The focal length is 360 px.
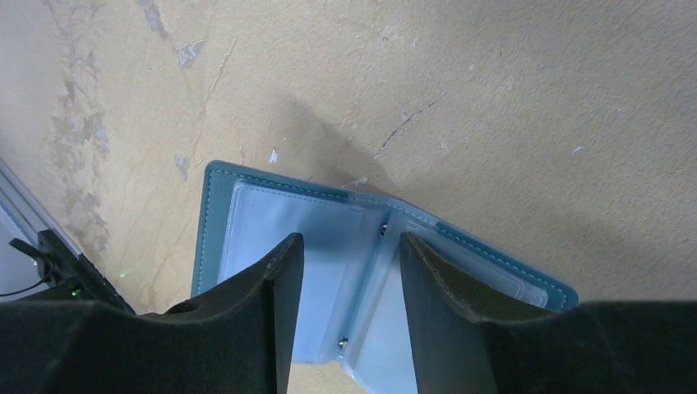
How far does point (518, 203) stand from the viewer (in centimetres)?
13.3

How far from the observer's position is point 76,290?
1.140ft

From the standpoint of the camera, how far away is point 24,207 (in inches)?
16.62

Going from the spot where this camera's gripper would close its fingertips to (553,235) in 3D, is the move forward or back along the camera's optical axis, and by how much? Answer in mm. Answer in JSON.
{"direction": "back", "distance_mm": 21}

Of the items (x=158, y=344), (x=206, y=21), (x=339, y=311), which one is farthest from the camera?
(x=206, y=21)

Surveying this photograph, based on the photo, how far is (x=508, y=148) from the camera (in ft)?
0.43

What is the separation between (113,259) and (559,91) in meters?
0.38

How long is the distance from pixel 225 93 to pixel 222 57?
0.063 ft

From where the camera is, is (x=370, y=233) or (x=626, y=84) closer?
(x=626, y=84)

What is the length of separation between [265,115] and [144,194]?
14.8 cm

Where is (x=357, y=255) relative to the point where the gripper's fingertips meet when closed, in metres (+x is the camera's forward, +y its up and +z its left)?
(0.012, -0.009, -0.003)

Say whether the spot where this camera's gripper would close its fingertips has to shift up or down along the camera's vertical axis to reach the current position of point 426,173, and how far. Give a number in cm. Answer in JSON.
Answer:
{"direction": "up", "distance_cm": 2.7}

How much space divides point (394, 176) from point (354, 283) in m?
0.05

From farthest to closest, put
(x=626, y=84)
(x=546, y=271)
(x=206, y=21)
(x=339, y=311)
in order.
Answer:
(x=206, y=21) > (x=339, y=311) > (x=546, y=271) > (x=626, y=84)

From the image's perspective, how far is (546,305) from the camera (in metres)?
0.13

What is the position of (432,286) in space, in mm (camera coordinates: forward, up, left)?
(89, -21, -19)

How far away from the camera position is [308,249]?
0.15 m

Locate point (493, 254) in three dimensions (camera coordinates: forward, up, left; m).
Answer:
(0.140, -0.020, -0.054)

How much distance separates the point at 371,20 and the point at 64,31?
0.28m

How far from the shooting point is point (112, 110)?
0.887ft

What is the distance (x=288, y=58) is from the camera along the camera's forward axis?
17.3 centimetres

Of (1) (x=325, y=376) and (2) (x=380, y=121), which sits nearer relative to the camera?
(2) (x=380, y=121)

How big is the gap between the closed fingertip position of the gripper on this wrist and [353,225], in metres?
0.007

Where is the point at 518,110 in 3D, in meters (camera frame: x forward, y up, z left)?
(0.126, 0.033, -0.058)

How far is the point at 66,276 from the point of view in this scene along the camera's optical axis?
1.198 ft

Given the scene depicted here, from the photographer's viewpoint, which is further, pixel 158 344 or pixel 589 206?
pixel 589 206

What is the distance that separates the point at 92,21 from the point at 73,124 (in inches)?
3.94
